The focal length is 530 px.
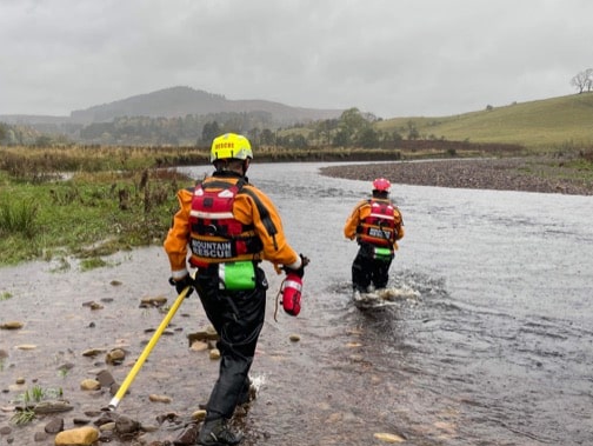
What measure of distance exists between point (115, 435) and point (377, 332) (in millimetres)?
5464

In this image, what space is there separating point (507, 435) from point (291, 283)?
3240 millimetres

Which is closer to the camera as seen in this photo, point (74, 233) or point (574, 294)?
point (574, 294)

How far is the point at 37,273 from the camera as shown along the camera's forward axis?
14020 mm

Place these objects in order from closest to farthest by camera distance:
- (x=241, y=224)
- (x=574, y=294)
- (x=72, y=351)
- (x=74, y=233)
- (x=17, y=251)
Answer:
(x=241, y=224), (x=72, y=351), (x=574, y=294), (x=17, y=251), (x=74, y=233)

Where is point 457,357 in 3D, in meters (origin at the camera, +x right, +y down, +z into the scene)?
(2.76, 2.30, 8.86)

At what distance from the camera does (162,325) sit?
6632 millimetres

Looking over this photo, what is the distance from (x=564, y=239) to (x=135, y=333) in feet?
56.2

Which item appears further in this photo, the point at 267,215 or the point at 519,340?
the point at 519,340

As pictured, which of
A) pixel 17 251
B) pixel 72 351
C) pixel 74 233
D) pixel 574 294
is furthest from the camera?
pixel 74 233

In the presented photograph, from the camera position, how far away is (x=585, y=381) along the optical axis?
7862mm

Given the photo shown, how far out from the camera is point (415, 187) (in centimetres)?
4437

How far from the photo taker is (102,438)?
6.06 meters

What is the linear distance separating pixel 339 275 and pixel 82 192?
761 inches

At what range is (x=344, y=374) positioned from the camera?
8.10m

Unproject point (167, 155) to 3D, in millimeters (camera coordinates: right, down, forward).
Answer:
(-15370, -7955, 65448)

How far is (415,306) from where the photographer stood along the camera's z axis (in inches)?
471

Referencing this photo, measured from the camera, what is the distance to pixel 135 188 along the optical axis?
31466 millimetres

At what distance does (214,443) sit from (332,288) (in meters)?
7.97

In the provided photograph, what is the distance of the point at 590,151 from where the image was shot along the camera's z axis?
256 ft

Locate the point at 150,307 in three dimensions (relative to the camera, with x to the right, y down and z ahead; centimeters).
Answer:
(-308, 180, 1134)

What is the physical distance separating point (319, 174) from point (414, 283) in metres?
44.7
